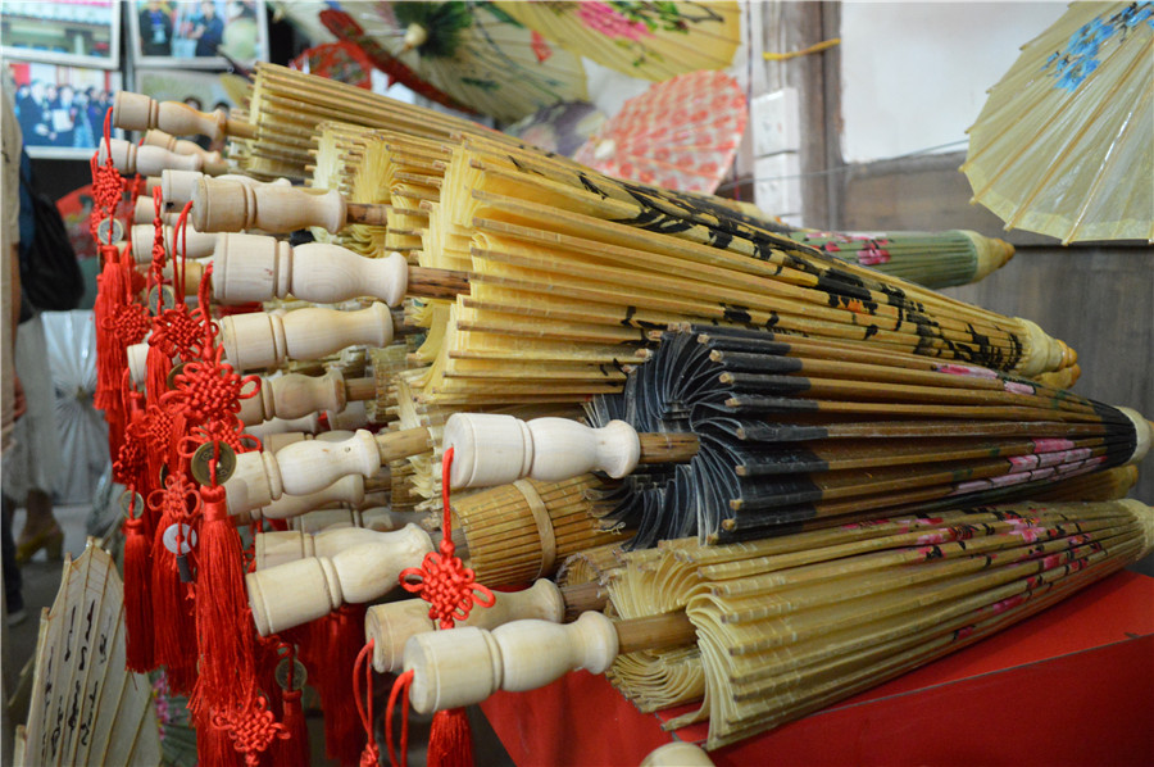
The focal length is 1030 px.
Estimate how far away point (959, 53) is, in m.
1.296
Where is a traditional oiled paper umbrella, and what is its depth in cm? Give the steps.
Location: (917, 253)
Edge pixels: (789, 235), (1007, 261)
Size in the image = √((1007 − 789)² + (261 − 235)²) = 220 px
True size ≈ 22.9 cm
Depth = focal length × true size / size in the image = 1030 × 22.9 / 220 = 107.2 cm
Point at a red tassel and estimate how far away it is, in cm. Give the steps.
Location: (222, 611)
Edge pixels: (214, 485), (227, 708)
Size in the image = √((227 − 214)² + (708 − 485)²) = 223 px
True size ≈ 15.6 cm
Depth = focal length × true size / size in the image = 1030 × 15.6 / 223 = 72.1 cm
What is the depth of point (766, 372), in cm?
73.3
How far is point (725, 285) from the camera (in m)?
0.808
